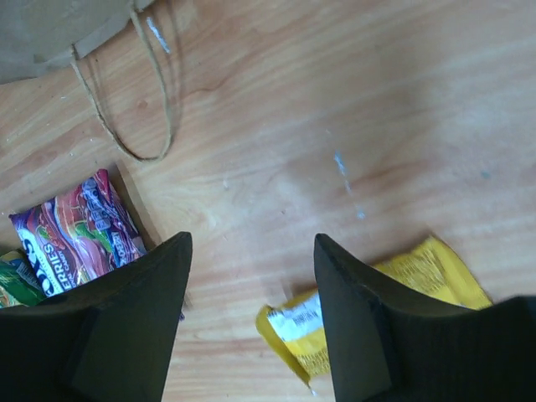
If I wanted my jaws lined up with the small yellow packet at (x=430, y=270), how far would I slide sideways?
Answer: 9.2 cm to the right.
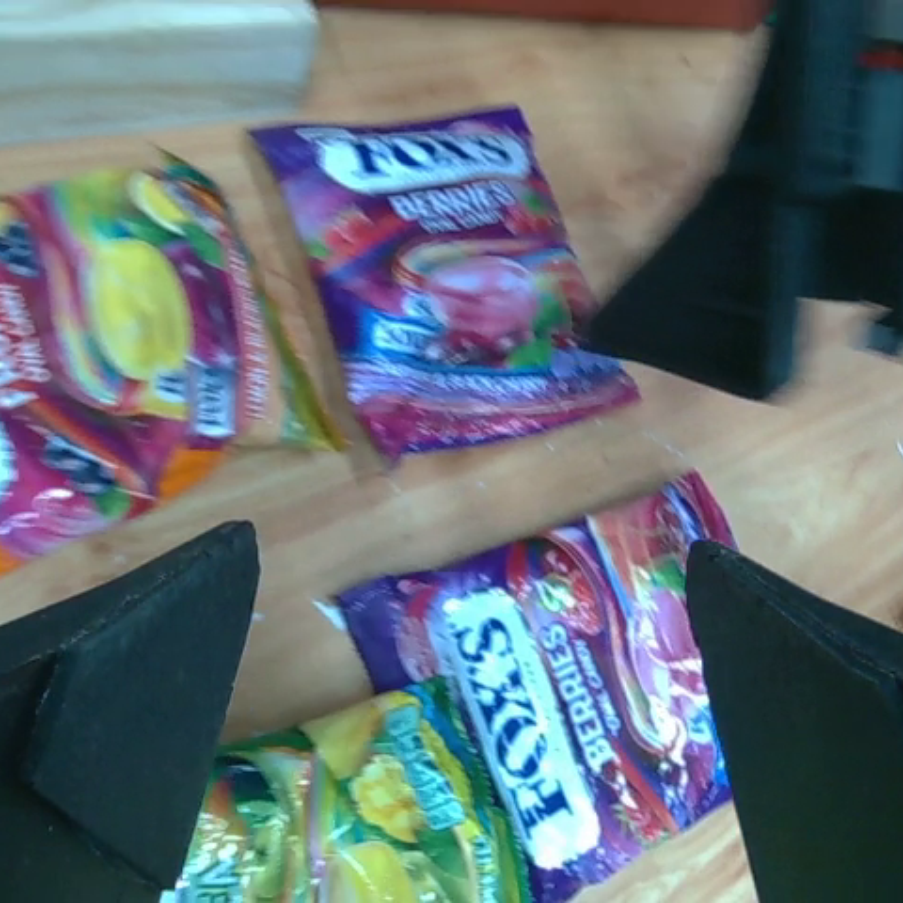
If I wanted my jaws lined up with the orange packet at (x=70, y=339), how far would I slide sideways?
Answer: 13.1 cm to the left.
